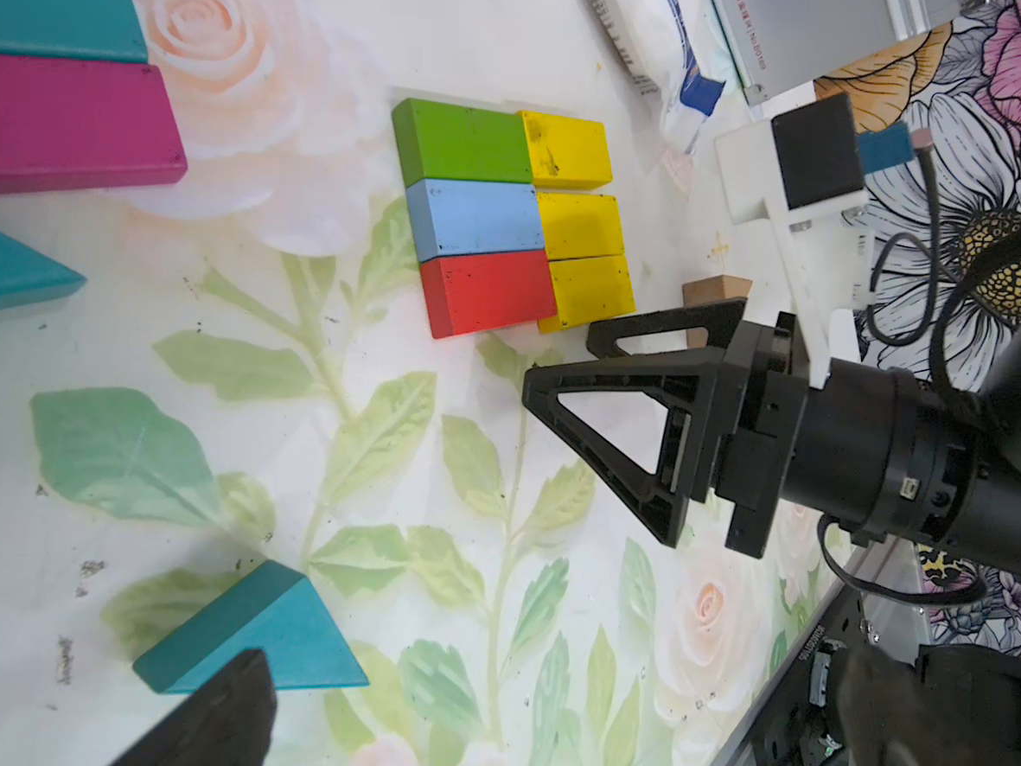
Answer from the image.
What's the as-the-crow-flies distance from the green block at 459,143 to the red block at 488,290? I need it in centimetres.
around 5.9 centimeters
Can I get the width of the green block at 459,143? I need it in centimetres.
around 3.0 centimeters
